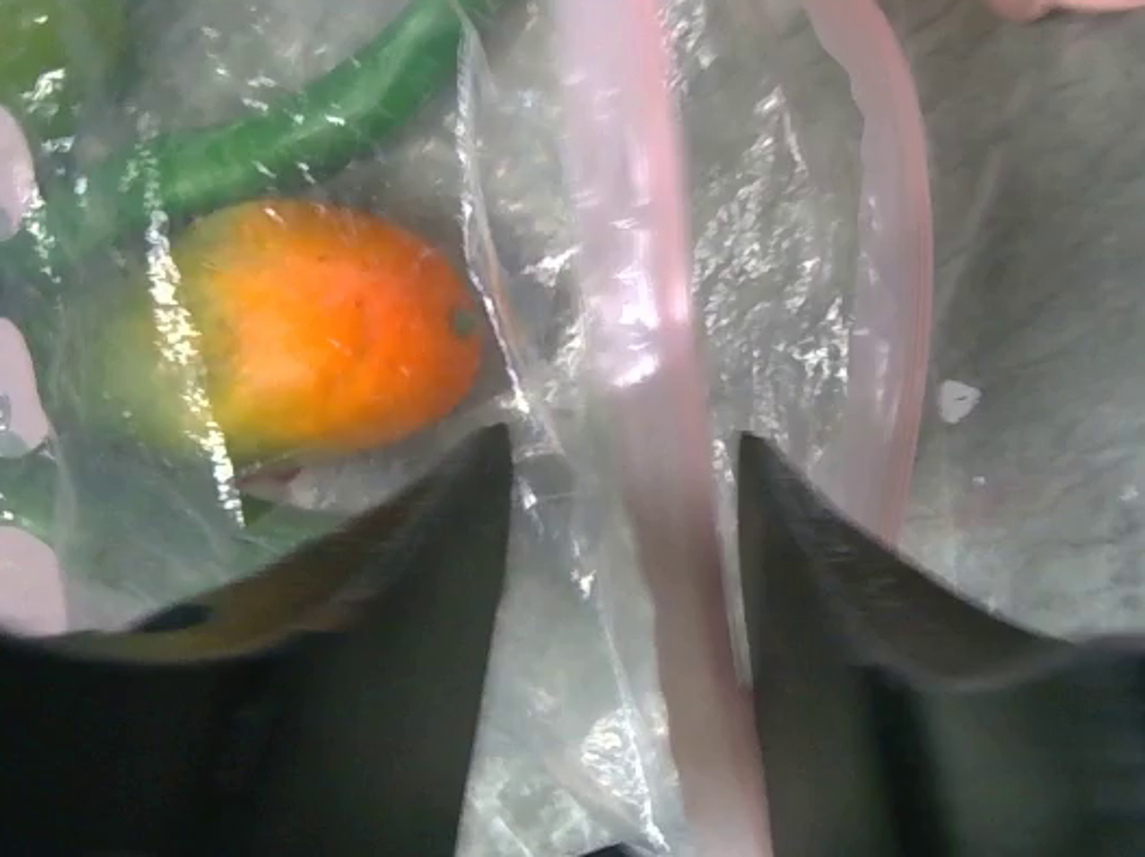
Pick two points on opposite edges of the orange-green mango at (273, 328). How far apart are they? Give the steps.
Physical size: about 7.9 cm
Endpoints: (88, 353), (476, 302)
Size in pixels = sqrt((476 - 88)^2 + (353 - 302)^2) = 391 px
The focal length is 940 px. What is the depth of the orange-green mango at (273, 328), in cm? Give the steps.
Distance from the camera = focal length * physical size / size in pixels = 940 * 7.9 / 391 = 19.0 cm
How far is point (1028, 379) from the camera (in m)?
0.21
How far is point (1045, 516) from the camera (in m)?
0.21
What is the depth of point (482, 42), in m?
0.22
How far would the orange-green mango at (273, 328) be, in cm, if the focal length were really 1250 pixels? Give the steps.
Distance from the camera = focal length * physical size / size in pixels = 1250 * 7.9 / 391 = 25.3 cm
